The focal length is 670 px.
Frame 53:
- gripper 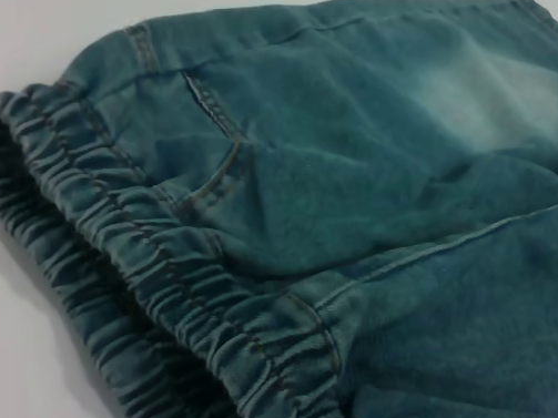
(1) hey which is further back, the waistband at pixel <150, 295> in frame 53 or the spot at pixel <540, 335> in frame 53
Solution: spot at pixel <540, 335> in frame 53
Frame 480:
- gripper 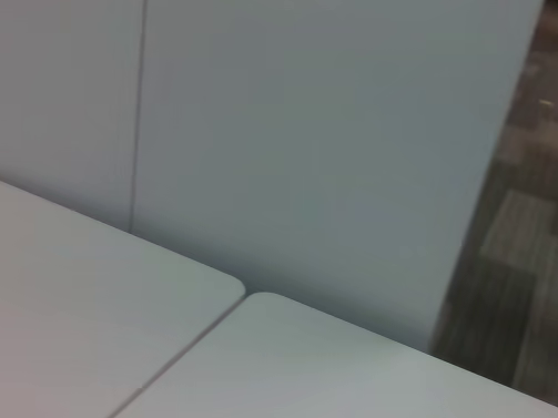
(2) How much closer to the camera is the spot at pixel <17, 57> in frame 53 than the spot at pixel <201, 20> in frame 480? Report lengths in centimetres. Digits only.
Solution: 37.5
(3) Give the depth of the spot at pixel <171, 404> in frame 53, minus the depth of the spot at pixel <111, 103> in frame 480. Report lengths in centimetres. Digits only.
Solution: -55.9
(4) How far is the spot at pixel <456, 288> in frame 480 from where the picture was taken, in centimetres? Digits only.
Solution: 230.0
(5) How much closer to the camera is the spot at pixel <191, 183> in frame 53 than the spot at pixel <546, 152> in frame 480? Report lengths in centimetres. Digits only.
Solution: 360.3
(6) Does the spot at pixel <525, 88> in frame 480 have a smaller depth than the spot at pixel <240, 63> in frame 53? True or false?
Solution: false
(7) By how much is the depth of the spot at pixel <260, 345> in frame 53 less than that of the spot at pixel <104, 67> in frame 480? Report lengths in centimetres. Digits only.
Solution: 54.6
